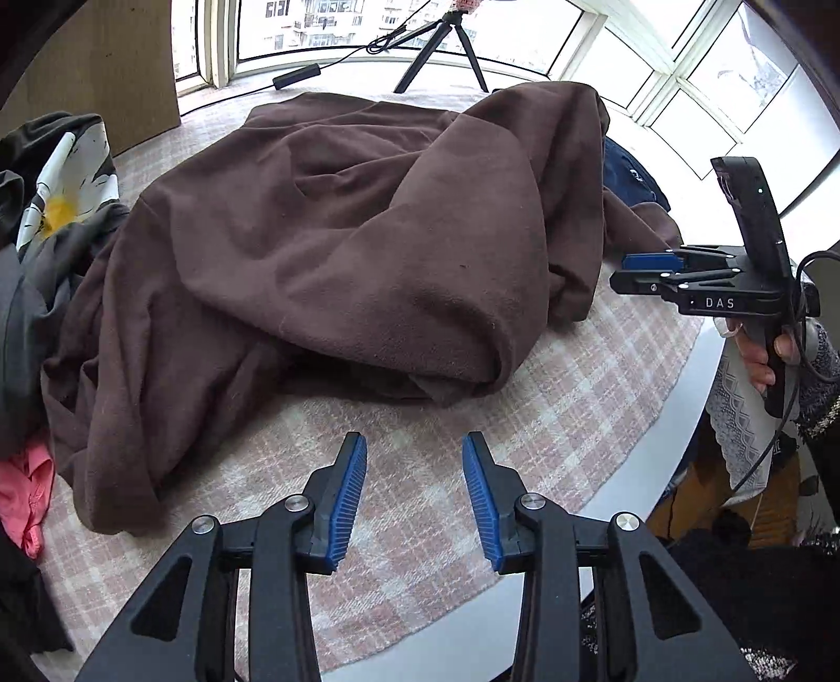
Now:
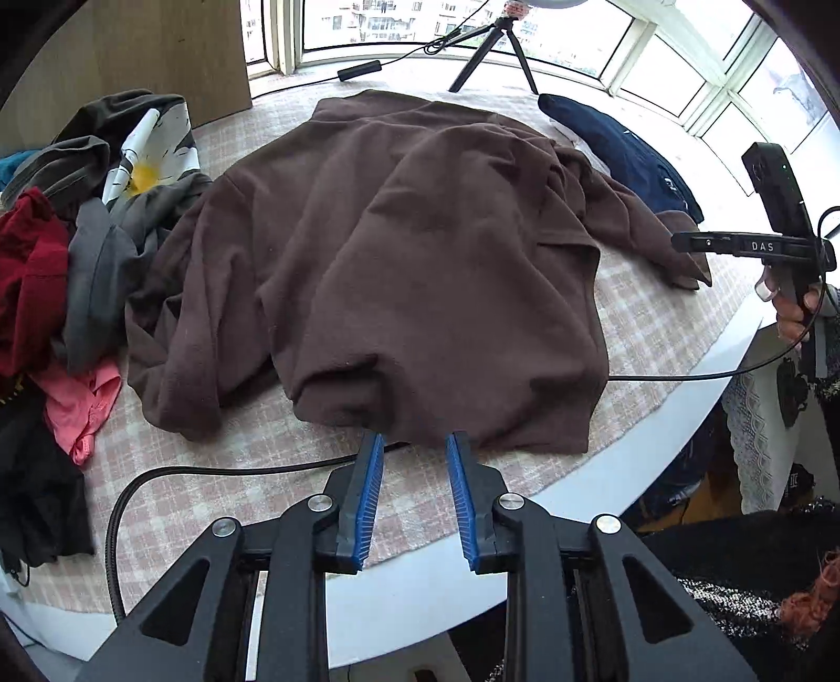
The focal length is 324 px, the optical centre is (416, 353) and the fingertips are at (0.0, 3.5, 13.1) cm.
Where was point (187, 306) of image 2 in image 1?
[103, 374]
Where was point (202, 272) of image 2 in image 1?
[116, 329]
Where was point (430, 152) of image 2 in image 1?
[375, 155]
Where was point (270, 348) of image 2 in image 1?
[204, 410]
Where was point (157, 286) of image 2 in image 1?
[72, 348]
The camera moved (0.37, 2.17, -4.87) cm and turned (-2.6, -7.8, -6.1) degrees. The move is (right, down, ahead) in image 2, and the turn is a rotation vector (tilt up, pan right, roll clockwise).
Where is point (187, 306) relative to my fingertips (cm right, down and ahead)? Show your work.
Match in image 1: (103, 374)
Lens distortion: too large to triangulate
Estimated depth ≈ 18.6 cm
Right of the camera ≈ -16.3 cm
Down from the camera ≈ -3.4 cm
From the fingertips = (right, down, depth) − fingertips = (-16.3, -3.4, 18.6) − (0.0, 3.5, 13.1) = (-16.3, -6.9, 5.5) cm
If I closed now, would that point be between the fingertips? no
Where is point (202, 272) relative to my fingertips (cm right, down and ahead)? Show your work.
Match in image 1: (116, 329)
Lens distortion: too large to triangulate
Estimated depth ≈ 20.0 cm
Right of the camera ≈ -16.2 cm
Down from the camera ≈ -6.1 cm
From the fingertips = (right, down, depth) − fingertips = (-16.2, -6.1, 20.0) − (0.0, 3.5, 13.1) = (-16.2, -9.6, 6.9) cm
If I closed now, would that point be between the fingertips? no
